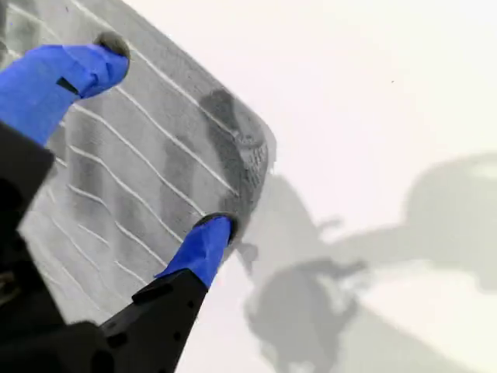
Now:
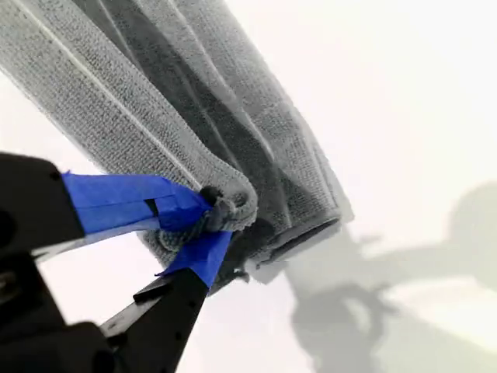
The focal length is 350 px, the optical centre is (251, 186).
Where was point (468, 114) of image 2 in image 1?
[380, 137]
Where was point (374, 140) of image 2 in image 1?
[293, 157]
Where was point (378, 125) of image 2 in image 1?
[297, 142]
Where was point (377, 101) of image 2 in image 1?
[296, 118]
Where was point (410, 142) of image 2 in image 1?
[326, 161]
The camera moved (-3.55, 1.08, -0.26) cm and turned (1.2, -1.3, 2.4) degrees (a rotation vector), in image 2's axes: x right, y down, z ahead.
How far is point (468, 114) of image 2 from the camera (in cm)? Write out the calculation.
In image 1: (380, 137)
Lens distortion: small
Corrected for the turn = (380, 137) rotated by (-1.2, 1.3, -2.4) degrees = (387, 139)
Disparity in x = 387 - 468 = -81 px
Pixels from centre = 387 - 251 = 136 px
Depth = (focal length * move right - pixels from centre * move ahead) / disparity = (350 * (-3.55) - 136 * (-0.26)) / (-81) = (-1242.5 - (-35.36)) / (-81) = -1207.14 / (-81) = 14.9 cm
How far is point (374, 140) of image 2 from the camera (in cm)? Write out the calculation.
In image 1: (293, 157)
Lens distortion: small
Corrected for the turn = (293, 157) rotated by (-1.2, 1.3, -2.4) degrees = (300, 162)
Disparity in x = 300 - 374 = -74 px
Pixels from centre = 300 - 251 = 49 px
Depth = (focal length * move right - pixels from centre * move ahead) / disparity = (350 * (-3.55) - 49 * (-0.26)) / (-74) = (-1242.5 - (-12.74)) / (-74) = -1229.76 / (-74) = 16.6 cm
